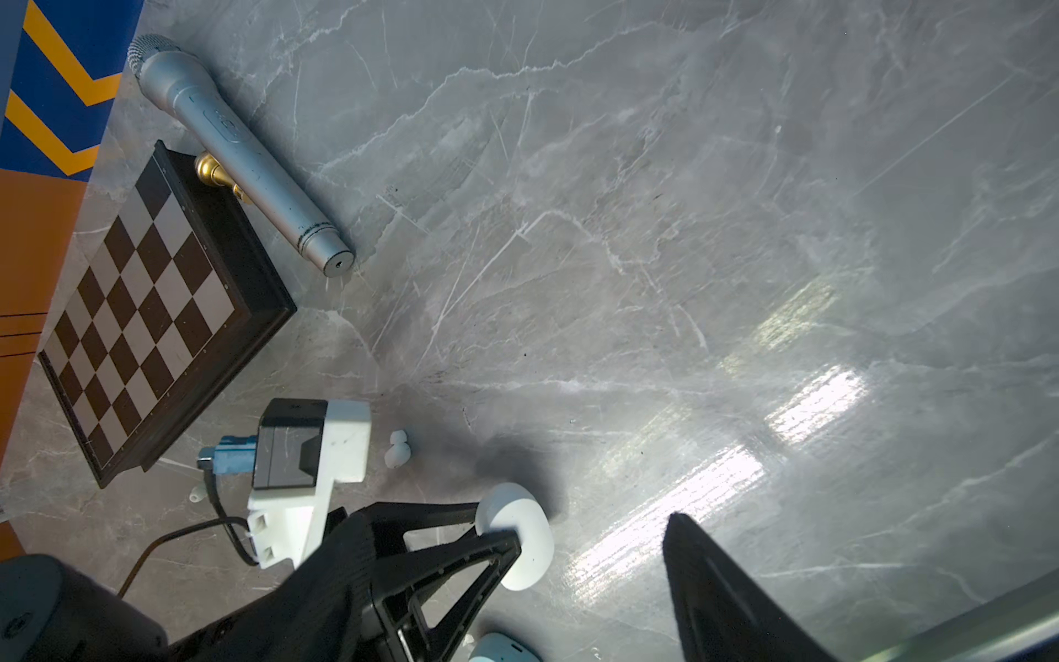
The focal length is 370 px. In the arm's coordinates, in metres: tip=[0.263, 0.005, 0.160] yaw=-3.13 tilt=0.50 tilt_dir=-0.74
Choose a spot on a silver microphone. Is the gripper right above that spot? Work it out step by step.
Silver microphone: pixel (174, 79)
Going straight down, the gripper lands at: (602, 375)
Gap right in the picture ≈ -0.315 m
Gap up in the picture ≈ 0.194 m
Picture right, in the arm's axes = (cos(yaw), sin(yaw)) = (cos(-3.13), sin(-3.13)) = (-1.000, -0.012)
Picture up, in the arm's axes = (-sin(yaw), cos(yaw)) = (0.012, -1.000)
Move = gap right × picture right + gap up × picture up = -0.315 × (-1.000, -0.012) + 0.194 × (0.012, -1.000) = (0.317, -0.190) m
Goal = tip + move = (0.263, 0.005) + (0.317, -0.190) = (0.580, -0.185) m
Distance to move = √(0.317² + (-0.190)²) = 0.370 m
Lined up (within 0.02 m)? 0.370 ≥ 0.02, so no
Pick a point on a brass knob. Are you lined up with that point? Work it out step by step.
Brass knob: pixel (211, 173)
Going straight down, the gripper lands at: (602, 375)
Gap right in the picture ≈ -0.310 m
Gap up in the picture ≈ 0.134 m
Picture right, in the arm's axes = (cos(yaw), sin(yaw)) = (cos(-3.13), sin(-3.13)) = (-1.000, -0.012)
Picture up, in the arm's axes = (-sin(yaw), cos(yaw)) = (0.012, -1.000)
Move = gap right × picture right + gap up × picture up = -0.310 × (-1.000, -0.012) + 0.134 × (0.012, -1.000) = (0.312, -0.130) m
Goal = tip + move = (0.263, 0.005) + (0.312, -0.130) = (0.575, -0.125) m
Distance to move = √(0.312² + (-0.130)²) = 0.338 m
Lined up (within 0.02 m)? 0.338 ≥ 0.02, so no
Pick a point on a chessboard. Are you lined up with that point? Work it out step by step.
Chessboard: pixel (182, 302)
Going straight down, the gripper lands at: (602, 375)
Gap right in the picture ≈ -0.339 m
Gap up in the picture ≈ 0.036 m
Picture right, in the arm's axes = (cos(yaw), sin(yaw)) = (cos(-3.13), sin(-3.13)) = (-1.000, -0.012)
Picture up, in the arm's axes = (-sin(yaw), cos(yaw)) = (0.012, -1.000)
Move = gap right × picture right + gap up × picture up = -0.339 × (-1.000, -0.012) + 0.036 × (0.012, -1.000) = (0.339, -0.032) m
Goal = tip + move = (0.263, 0.005) + (0.339, -0.032) = (0.602, -0.027) m
Distance to move = √(0.339² + (-0.032)²) = 0.341 m
Lined up (within 0.02 m)? 0.341 ≥ 0.02, so no
